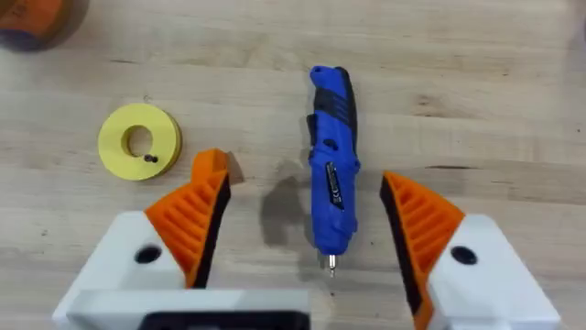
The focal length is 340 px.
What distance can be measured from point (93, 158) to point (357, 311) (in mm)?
353

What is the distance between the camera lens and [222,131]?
1.304ft

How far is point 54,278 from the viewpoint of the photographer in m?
0.381

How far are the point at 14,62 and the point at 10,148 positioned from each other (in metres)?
0.106

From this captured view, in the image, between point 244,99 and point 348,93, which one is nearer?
point 348,93

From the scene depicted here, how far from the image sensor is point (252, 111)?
40.0 cm

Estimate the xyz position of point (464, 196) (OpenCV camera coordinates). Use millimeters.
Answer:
(194, 43, 387)

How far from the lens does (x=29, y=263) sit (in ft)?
1.257

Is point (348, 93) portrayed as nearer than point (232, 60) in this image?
Yes

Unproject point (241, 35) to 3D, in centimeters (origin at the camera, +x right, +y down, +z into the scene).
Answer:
(-6.8, -15.2, 41.0)

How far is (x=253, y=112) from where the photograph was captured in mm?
399

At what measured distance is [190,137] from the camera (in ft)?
1.302

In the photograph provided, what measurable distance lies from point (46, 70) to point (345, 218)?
0.399 m

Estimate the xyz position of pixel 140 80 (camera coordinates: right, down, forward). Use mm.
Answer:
(-189, -96, 404)

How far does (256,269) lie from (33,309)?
256 mm

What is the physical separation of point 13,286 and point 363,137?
0.436 m

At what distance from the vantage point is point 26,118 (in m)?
0.400

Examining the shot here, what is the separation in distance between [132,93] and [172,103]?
5.0cm

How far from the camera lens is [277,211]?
15.25 inches

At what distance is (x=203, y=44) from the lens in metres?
0.409

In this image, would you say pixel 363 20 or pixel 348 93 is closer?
pixel 348 93
